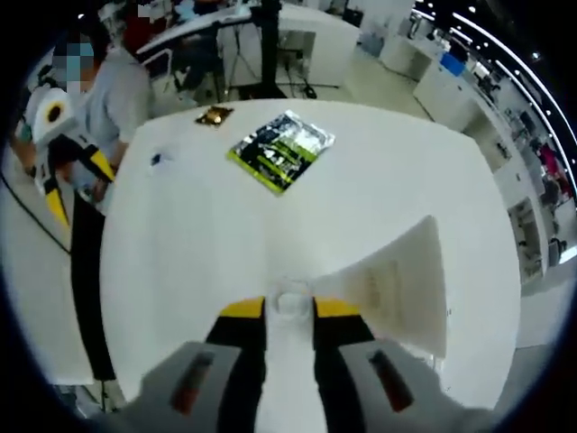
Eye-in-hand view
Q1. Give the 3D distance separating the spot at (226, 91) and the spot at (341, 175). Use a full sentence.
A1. distance from the spot at (226, 91) to the spot at (341, 175) is roughly 1.779 m

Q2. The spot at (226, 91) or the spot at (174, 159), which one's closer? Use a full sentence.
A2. When the spot at (174, 159) and the spot at (226, 91) are compared by distance to the camera, the closer is the spot at (174, 159).

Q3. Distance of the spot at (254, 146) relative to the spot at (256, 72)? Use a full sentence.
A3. Measured point to point, the spot at (256, 72) and the spot at (254, 146) are 1.657 m apart.

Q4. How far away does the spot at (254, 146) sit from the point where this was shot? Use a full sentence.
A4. The distance from the camera to the spot at (254, 146) is 0.291 m.

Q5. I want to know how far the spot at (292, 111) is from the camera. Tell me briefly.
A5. The depth of the spot at (292, 111) is 0.338 m.

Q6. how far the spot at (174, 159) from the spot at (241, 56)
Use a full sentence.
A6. The straight-line distance between the spot at (174, 159) and the spot at (241, 56) is 1.617 m.

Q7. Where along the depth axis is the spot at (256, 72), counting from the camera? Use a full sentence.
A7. The camera is separated from the spot at (256, 72) by 1.386 m.

